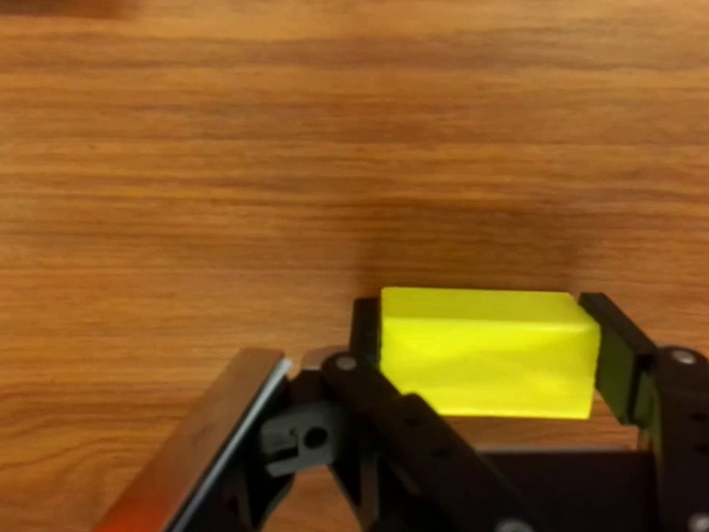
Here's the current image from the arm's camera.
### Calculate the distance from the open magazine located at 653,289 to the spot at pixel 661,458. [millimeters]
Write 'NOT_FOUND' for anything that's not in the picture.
NOT_FOUND

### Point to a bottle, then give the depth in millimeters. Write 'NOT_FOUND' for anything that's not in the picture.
NOT_FOUND

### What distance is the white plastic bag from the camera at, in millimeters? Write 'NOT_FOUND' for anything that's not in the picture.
NOT_FOUND

